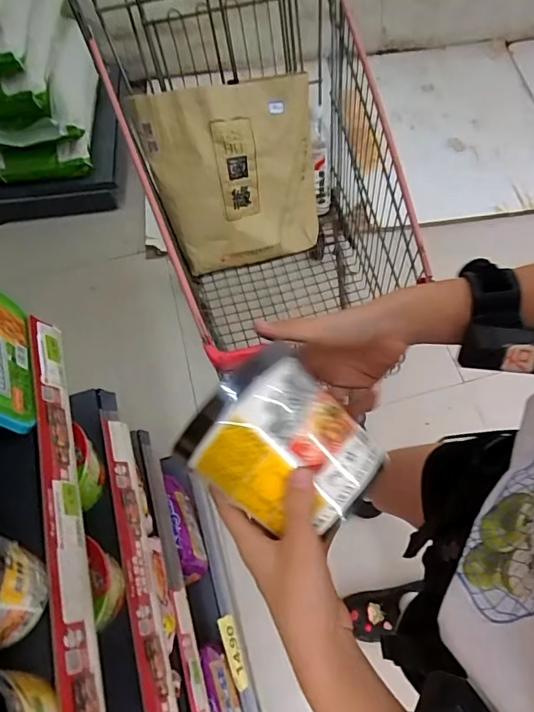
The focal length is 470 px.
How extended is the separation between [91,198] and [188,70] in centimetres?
93.8

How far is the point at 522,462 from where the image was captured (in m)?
0.320

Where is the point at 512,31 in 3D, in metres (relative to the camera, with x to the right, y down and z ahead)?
(0.982, -1.292, 1.906)

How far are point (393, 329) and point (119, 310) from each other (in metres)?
1.496

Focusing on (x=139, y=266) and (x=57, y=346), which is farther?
(x=139, y=266)

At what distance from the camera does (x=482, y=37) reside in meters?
1.909

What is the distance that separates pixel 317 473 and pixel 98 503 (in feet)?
1.779

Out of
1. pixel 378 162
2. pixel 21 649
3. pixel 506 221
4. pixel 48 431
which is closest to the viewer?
pixel 21 649

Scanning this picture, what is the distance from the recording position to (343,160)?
1.067m

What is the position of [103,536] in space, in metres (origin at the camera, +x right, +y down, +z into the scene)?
(-0.242, 0.269, 0.697)

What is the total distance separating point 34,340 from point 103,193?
130.7 centimetres

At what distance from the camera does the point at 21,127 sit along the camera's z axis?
5.070 feet

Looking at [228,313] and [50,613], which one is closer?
[50,613]

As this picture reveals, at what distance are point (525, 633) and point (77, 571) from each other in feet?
1.467

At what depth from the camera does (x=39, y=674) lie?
0.436 metres

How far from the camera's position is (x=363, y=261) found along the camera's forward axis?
101.9cm

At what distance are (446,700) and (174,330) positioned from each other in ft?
5.339

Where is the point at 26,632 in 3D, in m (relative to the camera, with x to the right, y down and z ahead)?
(-0.226, 0.262, 0.440)

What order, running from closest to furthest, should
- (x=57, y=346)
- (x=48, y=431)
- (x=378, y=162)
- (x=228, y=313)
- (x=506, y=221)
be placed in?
(x=48, y=431) → (x=57, y=346) → (x=378, y=162) → (x=228, y=313) → (x=506, y=221)

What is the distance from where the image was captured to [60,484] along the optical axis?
0.542 m

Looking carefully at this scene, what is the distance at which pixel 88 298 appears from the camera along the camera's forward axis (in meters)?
1.683

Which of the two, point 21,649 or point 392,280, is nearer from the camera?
point 21,649

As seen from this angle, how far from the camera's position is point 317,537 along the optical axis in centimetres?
27.9
